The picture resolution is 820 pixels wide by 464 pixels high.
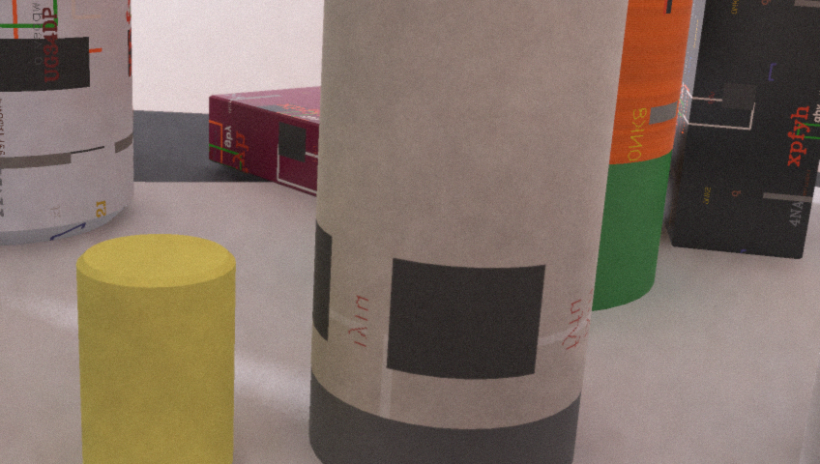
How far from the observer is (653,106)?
0.873 feet

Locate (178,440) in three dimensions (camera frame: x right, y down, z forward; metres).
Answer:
(-0.038, 0.034, 0.170)

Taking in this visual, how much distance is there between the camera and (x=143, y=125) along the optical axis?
481mm

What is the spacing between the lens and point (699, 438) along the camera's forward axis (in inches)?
8.17

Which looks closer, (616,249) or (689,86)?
(616,249)

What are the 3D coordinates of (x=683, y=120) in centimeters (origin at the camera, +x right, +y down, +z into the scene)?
(9.0, -3.7, 33.8)

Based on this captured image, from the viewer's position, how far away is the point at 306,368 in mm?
228

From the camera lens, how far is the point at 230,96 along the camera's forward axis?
0.41 m

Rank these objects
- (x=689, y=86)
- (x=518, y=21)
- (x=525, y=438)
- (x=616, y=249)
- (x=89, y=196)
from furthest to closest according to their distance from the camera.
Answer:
(x=689, y=86)
(x=89, y=196)
(x=616, y=249)
(x=525, y=438)
(x=518, y=21)

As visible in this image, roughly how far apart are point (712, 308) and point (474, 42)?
15.5 cm

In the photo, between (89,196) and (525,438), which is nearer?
(525,438)

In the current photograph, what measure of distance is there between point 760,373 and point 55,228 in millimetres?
196

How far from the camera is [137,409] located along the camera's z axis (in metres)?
0.17

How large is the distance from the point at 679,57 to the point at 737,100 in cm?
5.7

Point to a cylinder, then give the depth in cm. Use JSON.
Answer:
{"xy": [157, 350], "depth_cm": 16.4}

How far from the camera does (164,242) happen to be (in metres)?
0.18

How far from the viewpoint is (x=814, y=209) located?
397mm

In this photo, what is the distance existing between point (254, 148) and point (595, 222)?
0.765ft
